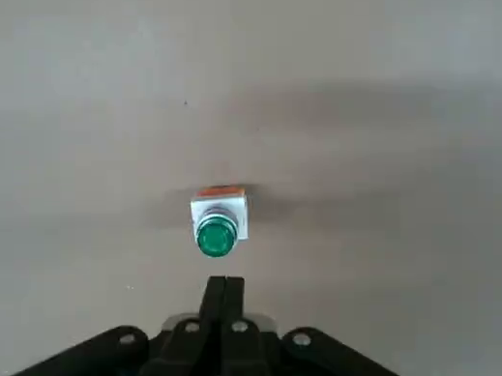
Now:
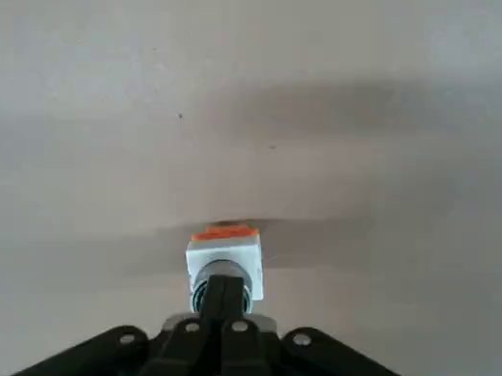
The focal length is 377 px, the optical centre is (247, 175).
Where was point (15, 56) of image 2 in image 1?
[59, 56]
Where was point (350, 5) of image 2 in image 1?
[314, 18]
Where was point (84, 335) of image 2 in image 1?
[109, 276]
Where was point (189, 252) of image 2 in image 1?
[193, 203]
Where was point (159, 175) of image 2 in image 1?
[169, 148]
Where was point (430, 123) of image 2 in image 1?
[377, 108]
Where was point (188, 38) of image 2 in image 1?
[191, 43]
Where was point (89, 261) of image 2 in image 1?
[114, 216]
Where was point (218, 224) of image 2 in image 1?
[215, 187]
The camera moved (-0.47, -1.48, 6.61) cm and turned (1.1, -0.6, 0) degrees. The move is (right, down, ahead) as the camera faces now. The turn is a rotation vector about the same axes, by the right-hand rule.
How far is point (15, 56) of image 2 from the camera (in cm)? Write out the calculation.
Match in image 1: (59, 56)
Lens distortion: small
With the camera's turn undone = (59, 56) rotated by (-1.1, 0.6, 0) degrees = (65, 64)
Shift in x = 65 - 15 = 50 px
Pixels from centre = 65 - 247 = -182 px
Depth = (focal length * move right - pixels from centre * move ahead) / shift = (377 * (-0.47) - (-182) * 6.61) / 50 = (-177.19 - (-1203.02)) / 50 = 1025.83 / 50 = 20.5 cm
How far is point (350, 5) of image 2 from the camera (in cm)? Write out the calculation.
Match in image 1: (314, 18)
Lens distortion: small
With the camera's turn undone = (314, 18) rotated by (-1.1, 0.6, 0) degrees = (318, 26)
Shift in x = 318 - 350 = -32 px
Pixels from centre = 318 - 247 = 71 px
Depth = (focal length * move right - pixels from centre * move ahead) / shift = (377 * (-0.47) - 71 * 6.61) / (-32) = (-177.19 - 469.31) / (-32) = -646.5 / (-32) = 20.2 cm
